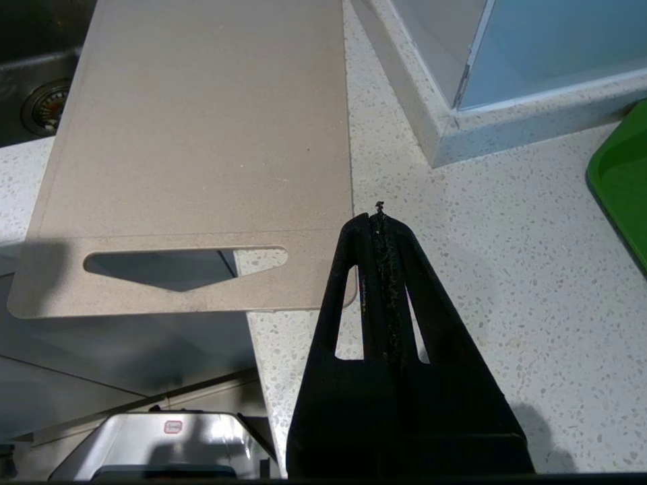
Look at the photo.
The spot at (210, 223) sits 350mm from the camera.
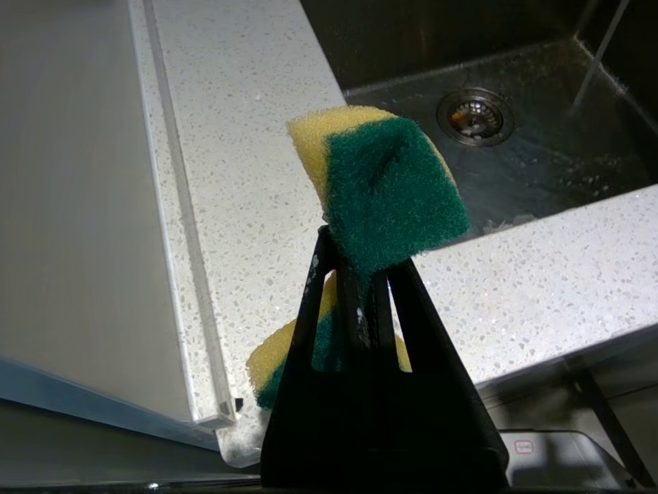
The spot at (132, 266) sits 229mm from the camera.
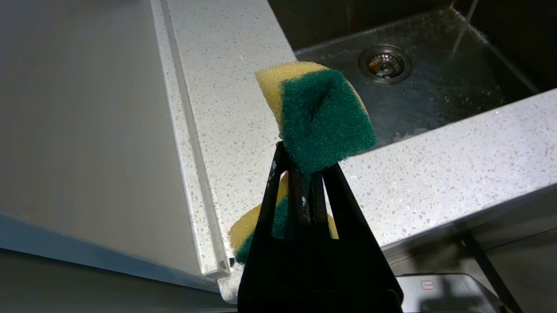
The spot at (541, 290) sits 792mm from the camera.
